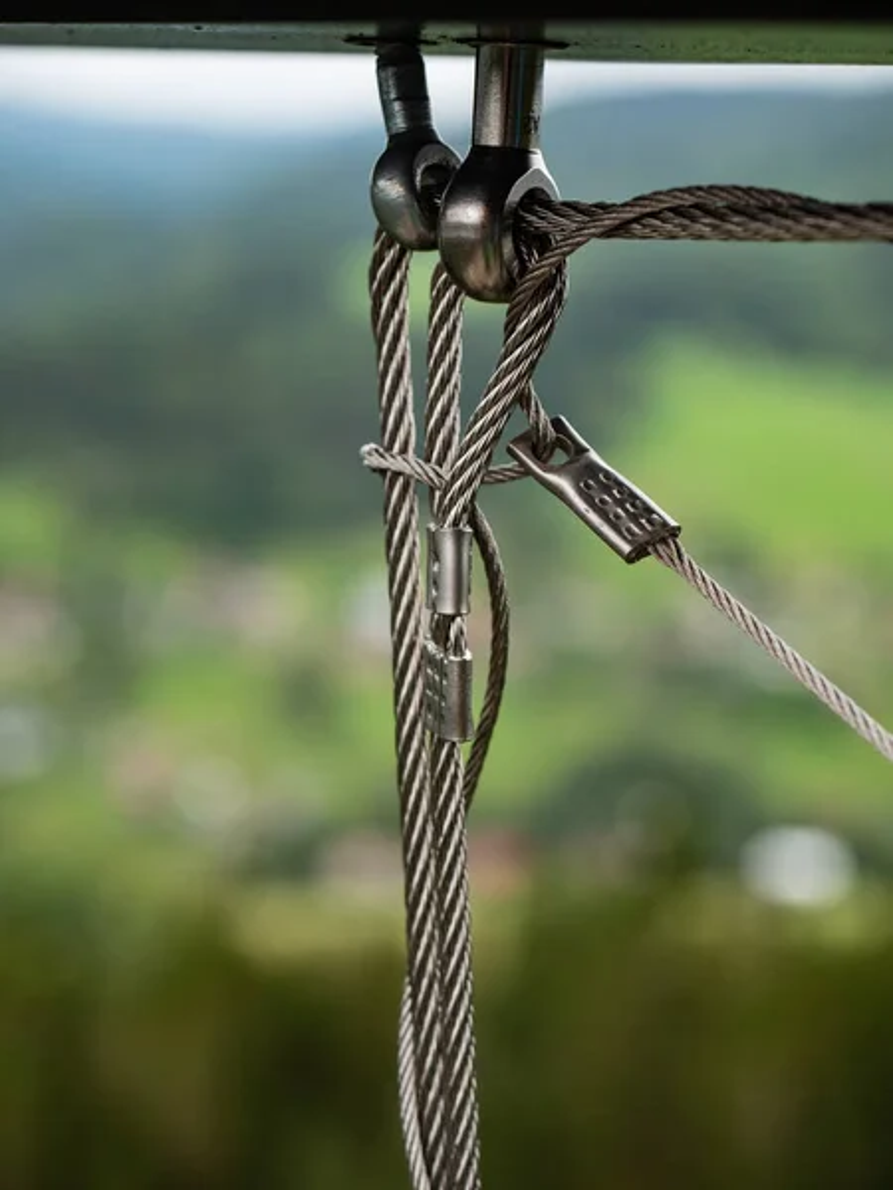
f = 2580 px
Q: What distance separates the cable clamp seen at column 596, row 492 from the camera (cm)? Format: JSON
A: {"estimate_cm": 58.2}
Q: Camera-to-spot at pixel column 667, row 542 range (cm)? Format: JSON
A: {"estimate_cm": 57.8}
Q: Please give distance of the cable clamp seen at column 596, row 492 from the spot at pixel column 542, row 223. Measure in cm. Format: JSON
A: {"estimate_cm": 6.2}
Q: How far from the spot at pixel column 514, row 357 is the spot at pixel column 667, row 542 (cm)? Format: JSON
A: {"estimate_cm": 5.4}
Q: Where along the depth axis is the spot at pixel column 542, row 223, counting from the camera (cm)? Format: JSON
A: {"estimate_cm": 56.6}
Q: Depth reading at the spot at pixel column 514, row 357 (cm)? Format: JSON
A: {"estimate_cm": 58.0}
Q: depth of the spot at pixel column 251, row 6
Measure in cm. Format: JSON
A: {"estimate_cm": 48.1}
